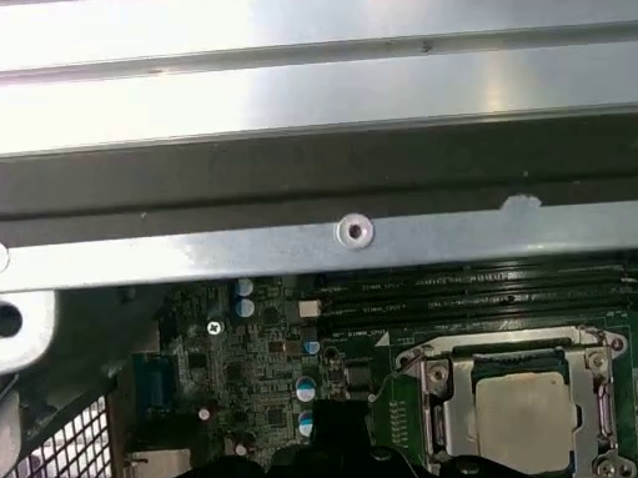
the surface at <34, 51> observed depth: 23 cm
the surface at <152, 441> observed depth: 19 cm
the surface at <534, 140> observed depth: 7 cm
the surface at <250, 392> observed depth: 22 cm
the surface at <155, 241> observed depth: 7 cm
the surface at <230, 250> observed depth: 7 cm
